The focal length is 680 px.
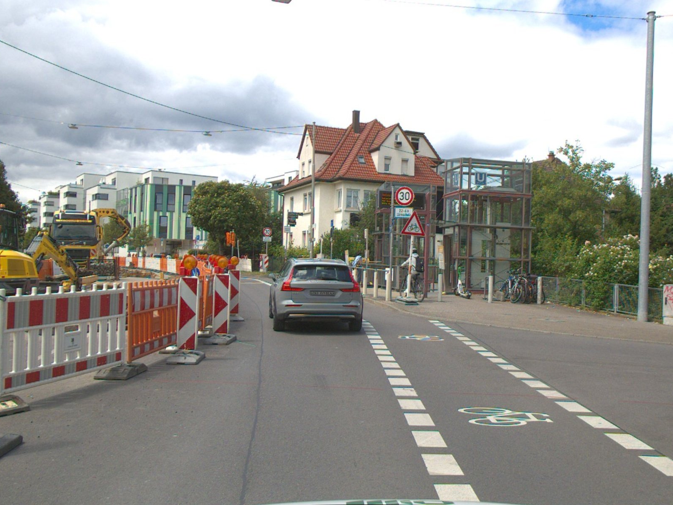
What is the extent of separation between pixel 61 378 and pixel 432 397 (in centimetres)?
397

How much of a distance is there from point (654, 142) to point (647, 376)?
11834 mm

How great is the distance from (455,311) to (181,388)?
12305mm

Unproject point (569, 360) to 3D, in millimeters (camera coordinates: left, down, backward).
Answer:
(-3818, 1683, -10996)

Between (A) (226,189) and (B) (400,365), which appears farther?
(A) (226,189)

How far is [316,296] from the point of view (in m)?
13.3

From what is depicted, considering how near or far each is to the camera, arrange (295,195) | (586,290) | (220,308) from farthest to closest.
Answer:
1. (295,195)
2. (586,290)
3. (220,308)

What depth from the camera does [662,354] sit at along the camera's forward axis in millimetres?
12062

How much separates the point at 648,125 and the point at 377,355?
12849 mm

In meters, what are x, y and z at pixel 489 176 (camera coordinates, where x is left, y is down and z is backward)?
(-5.83, -2.78, -25.70)

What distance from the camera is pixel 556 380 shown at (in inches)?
349

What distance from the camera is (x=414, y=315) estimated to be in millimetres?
18531

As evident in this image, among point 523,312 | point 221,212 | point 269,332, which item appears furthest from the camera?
point 221,212

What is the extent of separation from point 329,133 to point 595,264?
41742 millimetres

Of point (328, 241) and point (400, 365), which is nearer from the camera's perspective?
point (400, 365)

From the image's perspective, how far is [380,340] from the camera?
42.5 ft

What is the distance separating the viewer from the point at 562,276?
22.6 meters

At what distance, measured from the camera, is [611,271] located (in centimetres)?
2081

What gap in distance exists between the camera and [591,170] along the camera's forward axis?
3862 cm

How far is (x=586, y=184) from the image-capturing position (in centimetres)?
3830

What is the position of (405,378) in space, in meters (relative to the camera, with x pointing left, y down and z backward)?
(-0.90, 1.55, -8.78)

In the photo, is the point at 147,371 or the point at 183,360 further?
the point at 183,360

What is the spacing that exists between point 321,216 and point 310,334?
4229cm
